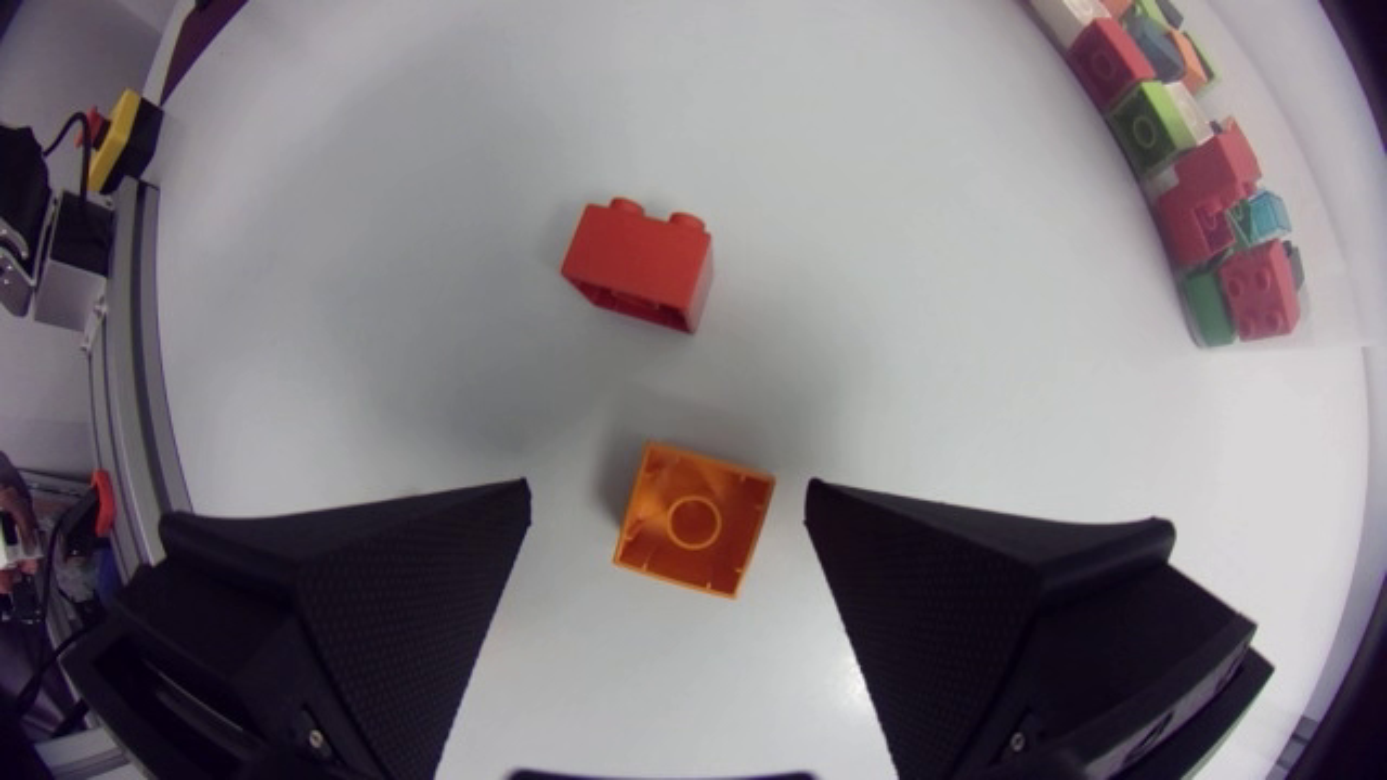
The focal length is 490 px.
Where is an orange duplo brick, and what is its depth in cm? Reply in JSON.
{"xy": [701, 497], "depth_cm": 11.4}
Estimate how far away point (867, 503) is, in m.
0.081
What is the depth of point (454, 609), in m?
0.072
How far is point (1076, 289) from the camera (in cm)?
12.9
